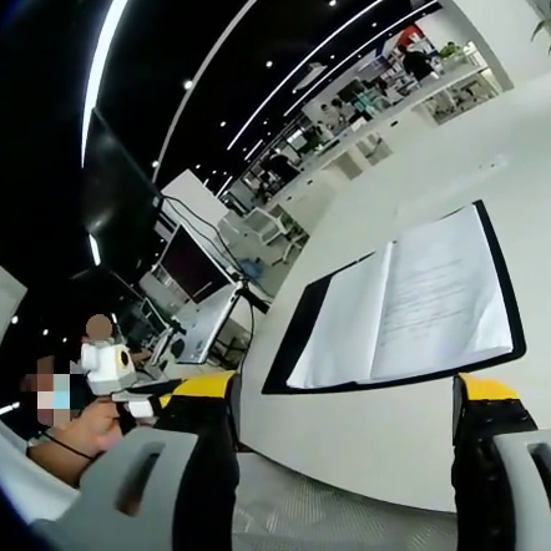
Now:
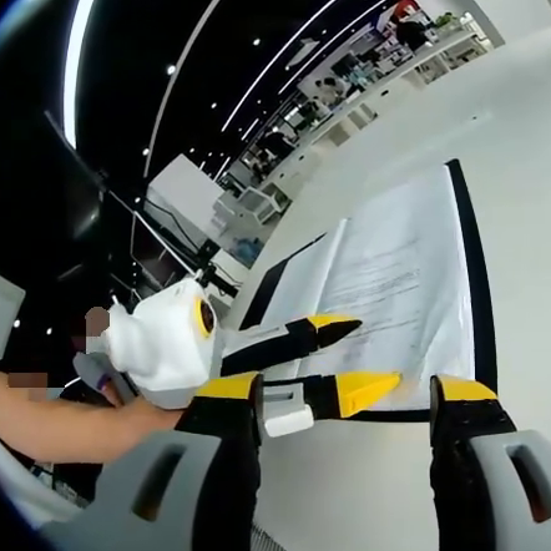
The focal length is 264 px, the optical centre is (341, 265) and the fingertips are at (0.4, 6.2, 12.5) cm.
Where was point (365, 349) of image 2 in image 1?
[430, 331]
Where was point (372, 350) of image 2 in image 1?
[435, 332]
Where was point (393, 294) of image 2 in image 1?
[446, 295]
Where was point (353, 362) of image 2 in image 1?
[423, 340]
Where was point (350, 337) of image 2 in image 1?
[418, 325]
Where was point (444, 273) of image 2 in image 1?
[482, 281]
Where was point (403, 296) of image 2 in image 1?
[454, 296]
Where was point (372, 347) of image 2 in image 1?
[435, 329]
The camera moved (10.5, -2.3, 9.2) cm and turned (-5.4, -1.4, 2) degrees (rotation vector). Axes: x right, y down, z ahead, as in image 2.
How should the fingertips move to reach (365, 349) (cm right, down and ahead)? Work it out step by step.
Same point in image 1: (430, 331)
Lens distortion: too large to triangulate
Depth ≈ 21.8 cm
Right of the camera ≈ 2.1 cm
Down from the camera ≈ 7.3 cm
From the fingertips = (right, down, depth) − fingertips = (2.1, 7.3, 21.8) − (0.4, 6.2, 12.5) = (1.7, 1.1, 9.3) cm
Is that point where the fingertips would close? no
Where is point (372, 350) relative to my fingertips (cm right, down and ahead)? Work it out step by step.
Same point in image 1: (435, 332)
Lens distortion: too large to triangulate
Depth ≈ 21.2 cm
Right of the camera ≈ 2.6 cm
Down from the camera ≈ 7.2 cm
From the fingertips = (right, down, depth) − fingertips = (2.6, 7.2, 21.2) − (0.4, 6.2, 12.5) = (2.2, 1.0, 8.7) cm
Is that point where the fingertips would close? no
